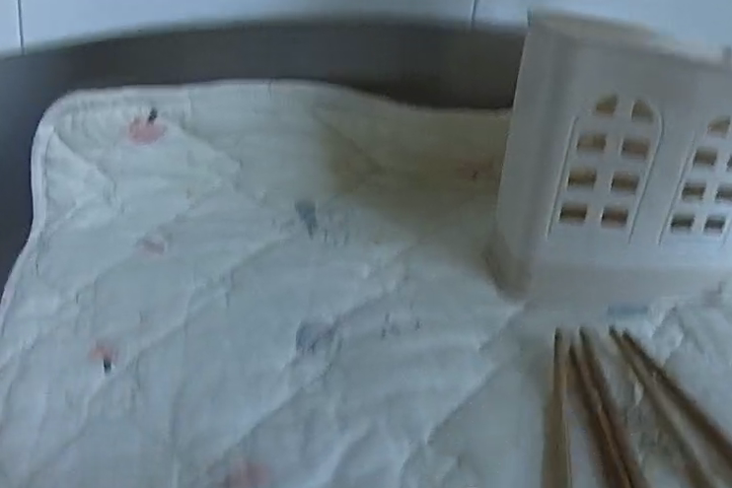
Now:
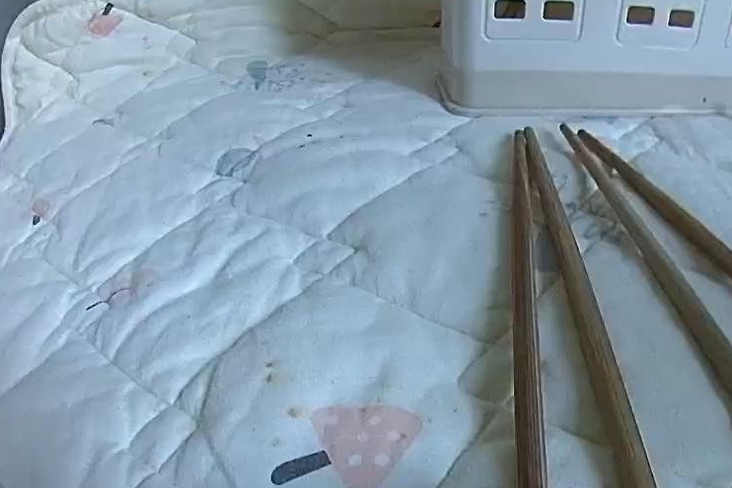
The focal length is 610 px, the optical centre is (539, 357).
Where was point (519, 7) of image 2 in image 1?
[581, 212]
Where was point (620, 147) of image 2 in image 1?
[655, 347]
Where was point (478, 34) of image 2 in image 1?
[543, 234]
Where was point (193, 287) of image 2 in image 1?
[317, 486]
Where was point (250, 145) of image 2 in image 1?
[325, 318]
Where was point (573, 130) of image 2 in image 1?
[619, 331]
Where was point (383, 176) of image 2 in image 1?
[464, 376]
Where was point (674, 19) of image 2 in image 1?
[708, 224]
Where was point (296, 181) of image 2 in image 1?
[385, 372]
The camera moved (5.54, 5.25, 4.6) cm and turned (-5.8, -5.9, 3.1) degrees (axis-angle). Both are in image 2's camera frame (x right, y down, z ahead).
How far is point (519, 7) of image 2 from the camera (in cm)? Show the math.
Match in image 1: (581, 212)
Lens distortion: too large to triangulate
Estimated depth ≈ 23.8 cm
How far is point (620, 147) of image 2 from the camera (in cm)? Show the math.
Match in image 1: (655, 347)
Lens distortion: too large to triangulate
Estimated depth ≈ 25.7 cm
